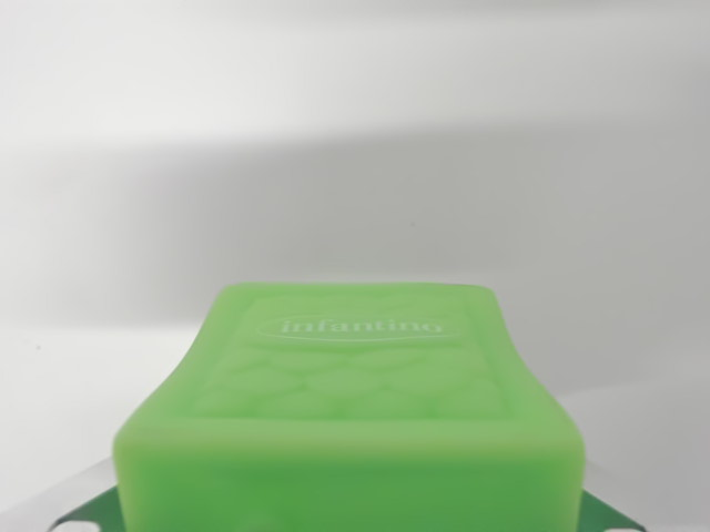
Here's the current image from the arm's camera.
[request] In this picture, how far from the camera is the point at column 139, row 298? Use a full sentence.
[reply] The scene depth at the point at column 139, row 298 is 14.8 centimeters.
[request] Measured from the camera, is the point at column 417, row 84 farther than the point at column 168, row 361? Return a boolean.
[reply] false
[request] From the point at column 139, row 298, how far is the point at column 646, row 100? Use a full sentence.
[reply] The distance from the point at column 139, row 298 to the point at column 646, row 100 is 13.4 centimeters.
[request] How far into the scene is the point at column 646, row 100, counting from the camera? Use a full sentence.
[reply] From where the picture was taken, the point at column 646, row 100 is about 13.1 centimeters away.
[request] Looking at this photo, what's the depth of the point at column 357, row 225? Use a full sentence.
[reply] The estimated depth of the point at column 357, row 225 from the camera is 14.1 centimeters.
